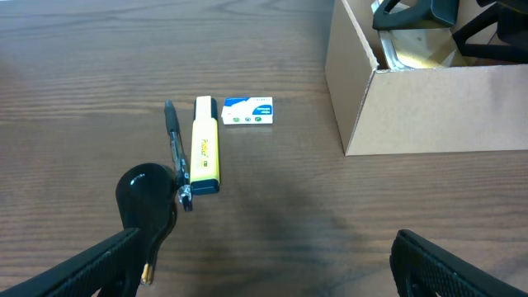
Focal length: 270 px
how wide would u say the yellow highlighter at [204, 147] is 2.5cm.
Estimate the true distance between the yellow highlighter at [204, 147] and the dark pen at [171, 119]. 6.1cm.
